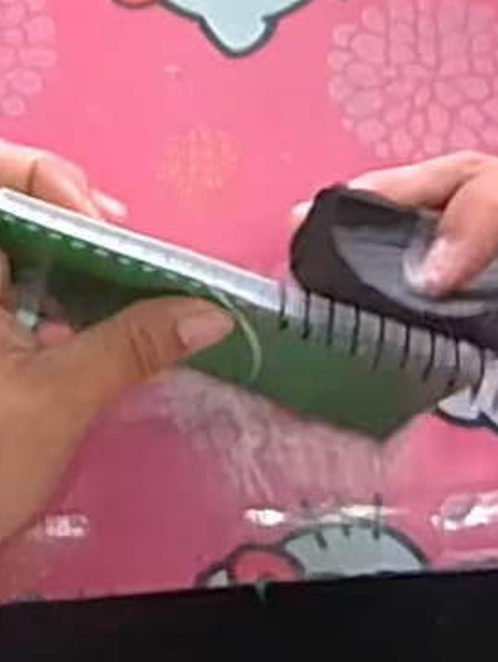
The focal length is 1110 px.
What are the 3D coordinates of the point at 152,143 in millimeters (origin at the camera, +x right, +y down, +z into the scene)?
(-32, -63, 370)

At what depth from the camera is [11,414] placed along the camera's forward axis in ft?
0.95

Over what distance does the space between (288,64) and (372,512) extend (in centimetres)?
15.0

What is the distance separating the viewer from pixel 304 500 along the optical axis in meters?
0.36

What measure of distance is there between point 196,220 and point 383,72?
0.09m

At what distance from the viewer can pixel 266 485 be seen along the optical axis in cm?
36.0

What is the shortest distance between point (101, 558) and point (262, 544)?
5.0 cm

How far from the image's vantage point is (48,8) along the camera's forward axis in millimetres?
371

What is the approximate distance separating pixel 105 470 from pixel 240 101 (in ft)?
0.43

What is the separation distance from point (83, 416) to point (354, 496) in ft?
0.34

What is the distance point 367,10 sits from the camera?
0.38 metres

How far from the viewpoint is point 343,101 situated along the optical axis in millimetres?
379

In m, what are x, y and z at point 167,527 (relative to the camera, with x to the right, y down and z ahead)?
(-0.026, 0.060, 0.356)

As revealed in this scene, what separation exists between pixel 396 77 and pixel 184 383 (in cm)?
12.8

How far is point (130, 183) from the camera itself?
36.6 centimetres

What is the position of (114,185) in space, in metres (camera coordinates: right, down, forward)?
(-0.045, -0.048, 0.365)

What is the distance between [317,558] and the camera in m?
0.36

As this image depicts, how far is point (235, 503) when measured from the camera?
1.176 ft
